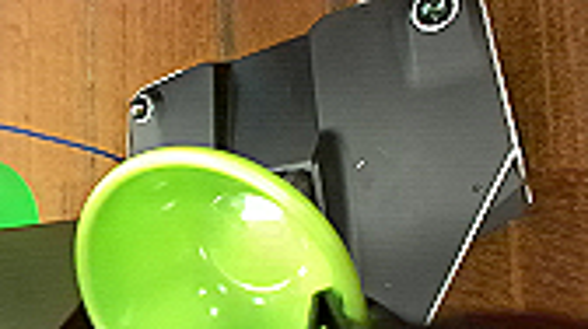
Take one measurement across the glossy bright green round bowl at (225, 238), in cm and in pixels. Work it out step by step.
True span: about 10.4 cm
Edges: (78, 238), (337, 238)
Span in pixels = 337 - 78 = 259 px
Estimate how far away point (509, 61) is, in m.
0.60
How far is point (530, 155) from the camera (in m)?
0.58
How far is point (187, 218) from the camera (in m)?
0.15
